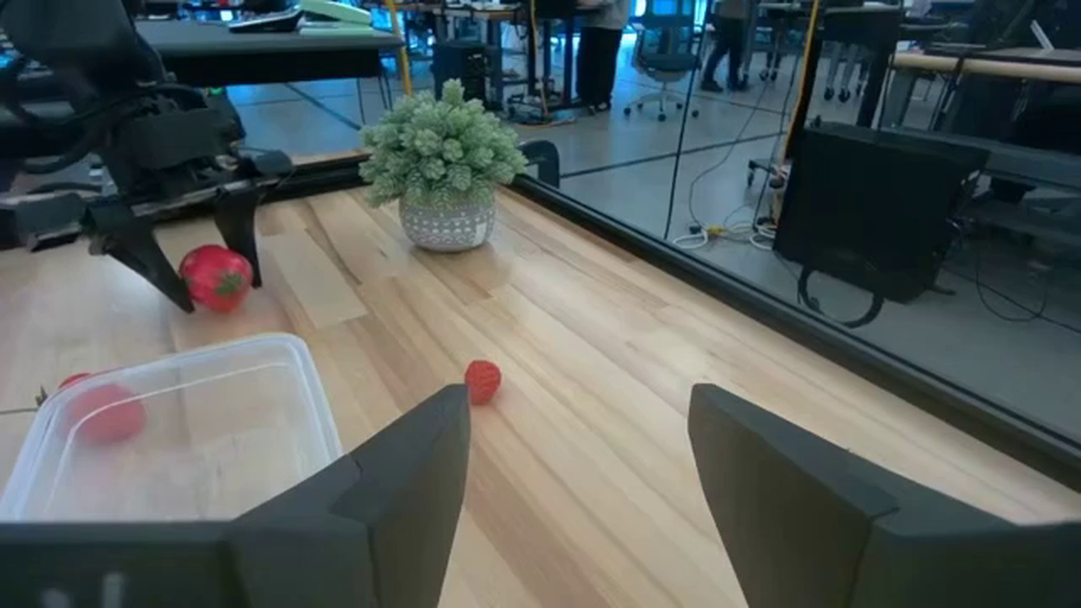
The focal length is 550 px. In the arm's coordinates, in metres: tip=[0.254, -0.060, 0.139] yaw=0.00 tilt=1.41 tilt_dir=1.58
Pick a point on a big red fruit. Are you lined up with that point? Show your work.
Big red fruit: pixel (107, 412)
Where the gripper would land, going straight down: below the picture
Error right in the picture ~ -0.239 m
Error up in the picture ~ 0.130 m
Picture right, in the arm's axes = (cos(yaw), sin(yaw)) = (cos(0.00), sin(0.00)) = (1.000, 0.000)
Picture up, in the arm's axes = (-sin(yaw), cos(yaw)) = (0.000, 1.000)
Move = error right * picture right + error up * picture up = -0.239 * (1.000, 0.000) + 0.130 * (0.000, 1.000) = (-0.239, 0.130) m
New position = tip + move = (0.254, -0.060) + (-0.239, 0.130) = (0.015, 0.070) m
Length of the move = sqrt((-0.239)**2 + 0.130**2) = 0.272 m
Lined up (within 0.02 m)? 0.272 >= 0.02, so no
